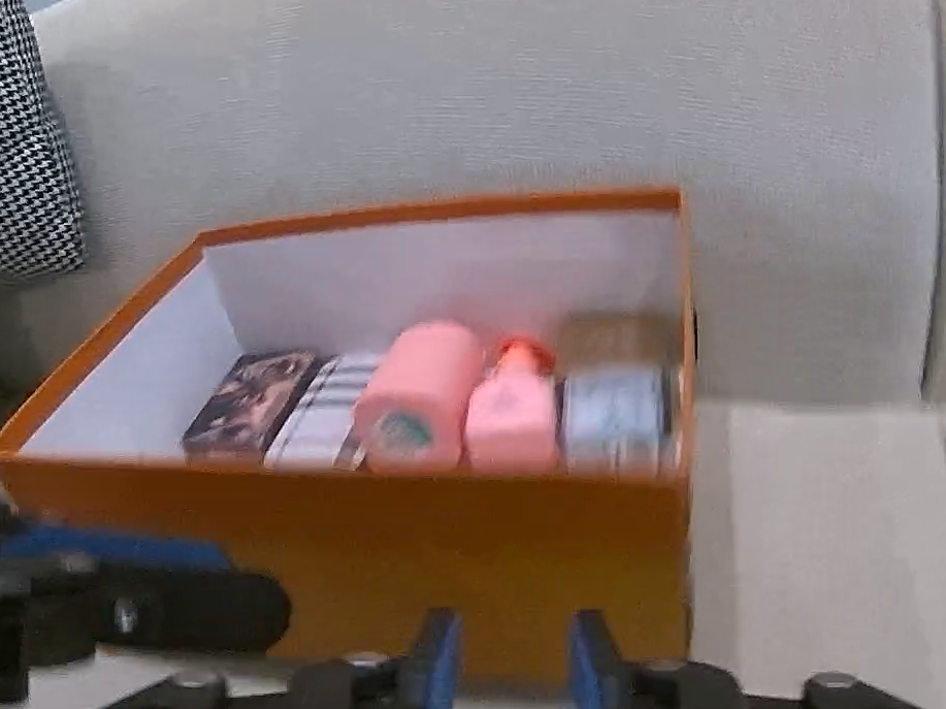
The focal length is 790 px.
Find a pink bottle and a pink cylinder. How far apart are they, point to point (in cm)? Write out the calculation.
Pink bottle: pixel (516, 414), depth ≈ 36.1 cm
Pink cylinder: pixel (421, 397), depth ≈ 36.2 cm
Gap across the image ≈ 4.5 cm
Depth gap = 36.2 - 36.1 = 0.1 cm
Total distance = √(gap across the image² + depth gap²) = √(4.5² + 0.1²) = 4.5 cm
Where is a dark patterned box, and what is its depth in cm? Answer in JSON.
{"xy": [248, 409], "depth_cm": 43.0}
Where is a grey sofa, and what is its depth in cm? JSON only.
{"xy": [840, 160], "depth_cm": 34.9}
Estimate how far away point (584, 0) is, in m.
0.343
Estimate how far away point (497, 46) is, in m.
0.361
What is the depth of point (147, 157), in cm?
42.5
